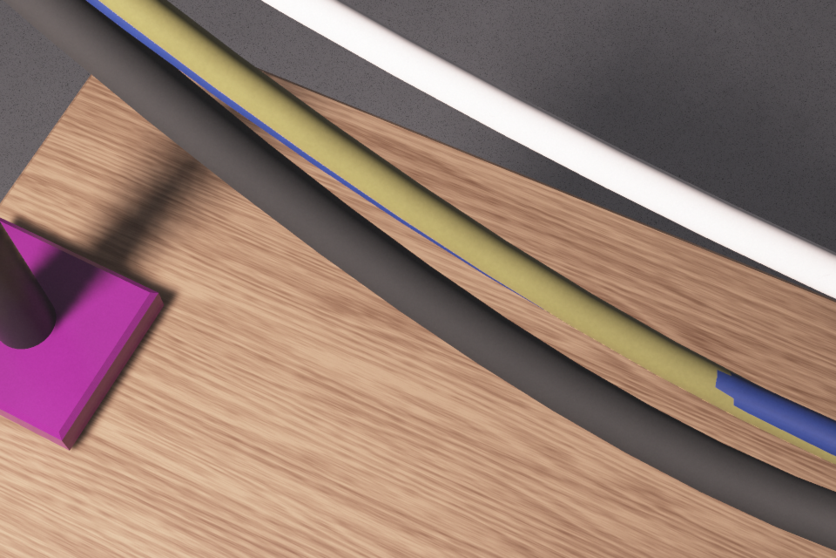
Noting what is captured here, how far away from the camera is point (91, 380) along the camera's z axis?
1.557 feet

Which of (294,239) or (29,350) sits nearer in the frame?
(29,350)

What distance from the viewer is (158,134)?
53.8cm

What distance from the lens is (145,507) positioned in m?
0.469

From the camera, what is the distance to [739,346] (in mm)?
493

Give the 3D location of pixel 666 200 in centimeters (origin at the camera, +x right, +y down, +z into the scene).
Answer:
(3.9, -1.2, 20.4)

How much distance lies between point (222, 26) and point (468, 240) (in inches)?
55.45

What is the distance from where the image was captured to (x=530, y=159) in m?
1.514

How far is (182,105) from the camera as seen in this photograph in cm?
26.0

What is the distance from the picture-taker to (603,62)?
1.572 meters

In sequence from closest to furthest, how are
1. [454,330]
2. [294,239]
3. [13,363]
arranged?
[454,330] → [13,363] → [294,239]

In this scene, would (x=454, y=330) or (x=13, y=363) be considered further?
(x=13, y=363)

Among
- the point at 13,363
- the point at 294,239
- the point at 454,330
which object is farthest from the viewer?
the point at 294,239

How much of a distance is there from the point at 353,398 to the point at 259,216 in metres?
0.086

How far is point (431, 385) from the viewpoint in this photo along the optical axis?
488 mm

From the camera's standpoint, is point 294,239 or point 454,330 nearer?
point 454,330

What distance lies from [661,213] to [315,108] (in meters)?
0.350

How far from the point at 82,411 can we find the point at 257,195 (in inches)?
9.06

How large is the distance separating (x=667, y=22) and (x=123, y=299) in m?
1.224

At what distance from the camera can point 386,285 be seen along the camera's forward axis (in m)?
0.280

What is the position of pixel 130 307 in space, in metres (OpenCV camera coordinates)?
(-0.107, 0.010, 0.487)

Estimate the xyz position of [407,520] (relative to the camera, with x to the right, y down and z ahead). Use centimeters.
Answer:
(-0.4, 8.6, 46.5)

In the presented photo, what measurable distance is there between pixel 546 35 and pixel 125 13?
4.573 feet
